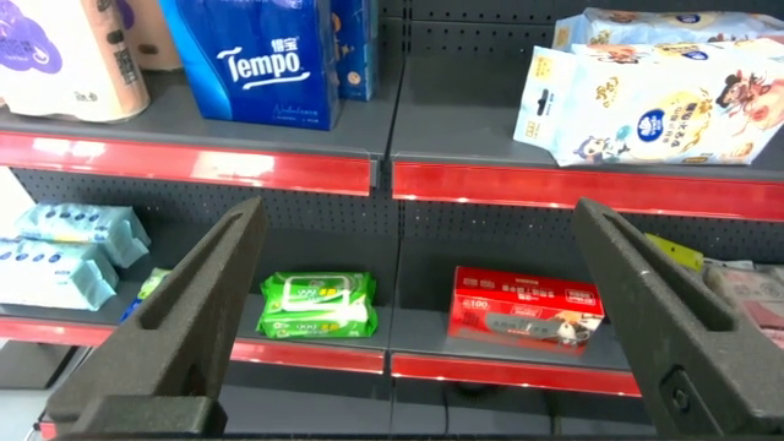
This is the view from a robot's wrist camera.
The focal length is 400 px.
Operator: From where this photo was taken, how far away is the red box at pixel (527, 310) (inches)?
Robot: Roughly 25.0 in from the viewpoint.
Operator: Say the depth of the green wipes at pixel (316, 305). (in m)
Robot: 0.664 m or so.
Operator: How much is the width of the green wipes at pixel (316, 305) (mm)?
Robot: Probably around 111 mm.
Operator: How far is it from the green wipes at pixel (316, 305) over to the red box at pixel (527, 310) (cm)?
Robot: They're about 34.1 cm apart.
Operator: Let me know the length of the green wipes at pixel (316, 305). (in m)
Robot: Roughly 0.179 m.
